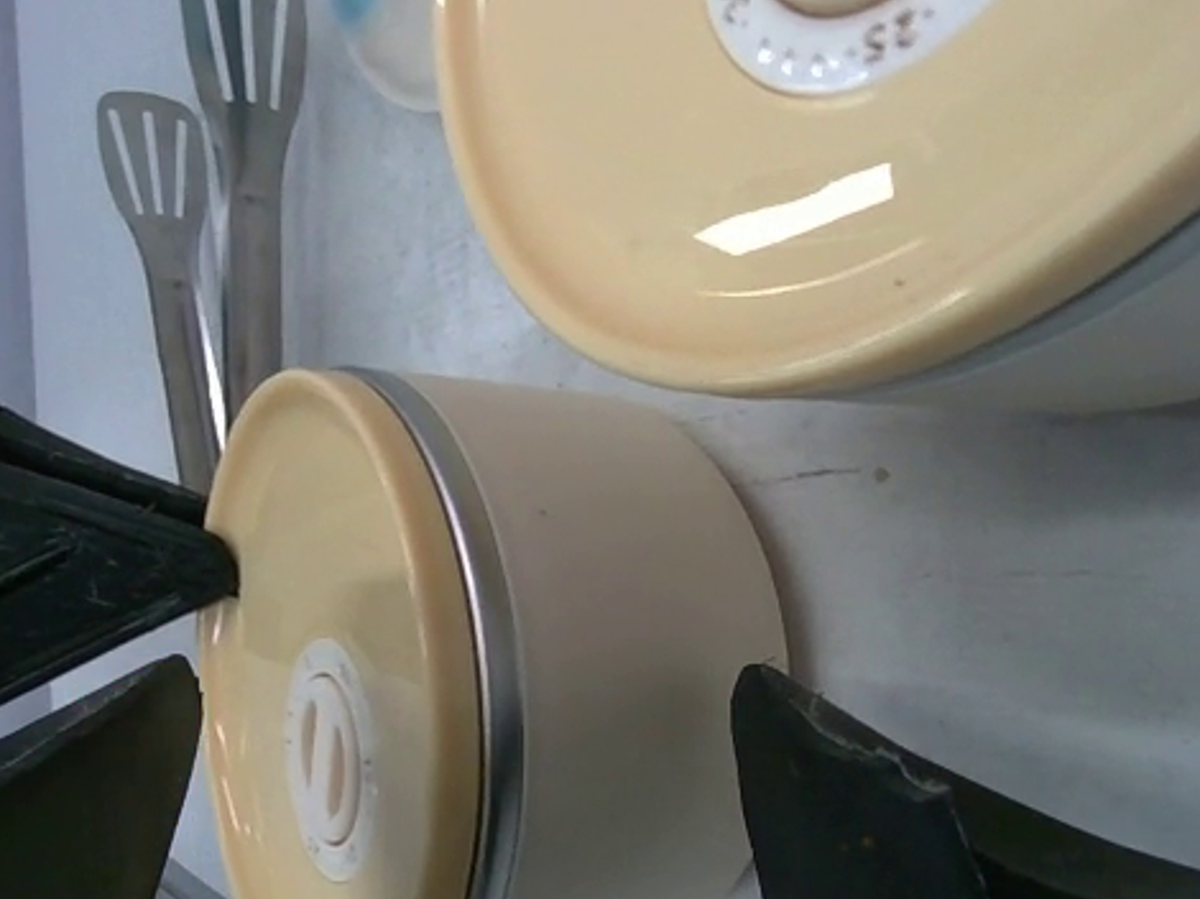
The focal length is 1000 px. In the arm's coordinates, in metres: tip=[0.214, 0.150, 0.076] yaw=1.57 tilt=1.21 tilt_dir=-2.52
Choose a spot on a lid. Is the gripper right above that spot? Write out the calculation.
Lid: pixel (764, 172)
Where the gripper would land: (463, 688)
Gap right in the image ~ 0.065 m
Gap up in the image ~ 0.054 m
Image right, in the arm's axes = (cos(yaw), sin(yaw)) = (cos(1.57), sin(1.57)) = (0.001, 1.000)
Image up, in the arm's axes = (-sin(yaw), cos(yaw)) = (-1.000, 0.001)
Move = gap right * image right + gap up * image up = 0.065 * (0.001, 1.000) + 0.054 * (-1.000, 0.001) = (-0.054, 0.065) m
New position = tip + move = (0.214, 0.150) + (-0.054, 0.065) = (0.160, 0.215) m
Length of the move = sqrt((-0.054)**2 + 0.065**2) = 0.085 m
Lined up (within 0.02 m)? 0.085 >= 0.02, so no
